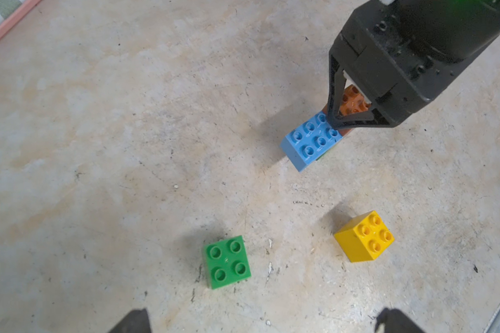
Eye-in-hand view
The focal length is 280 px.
<question>Someone wants to drag the yellow brick near (364, 237) to the green brick near (224, 255). Do they drag it right or left in the picture?</question>
<answer>Left.</answer>
<question>Along the gripper's pointing axis, does a displacement of 10 cm bring the fingertips beyond the plane level with the yellow brick near (364, 237)? Answer yes or no.</question>
<answer>No.</answer>
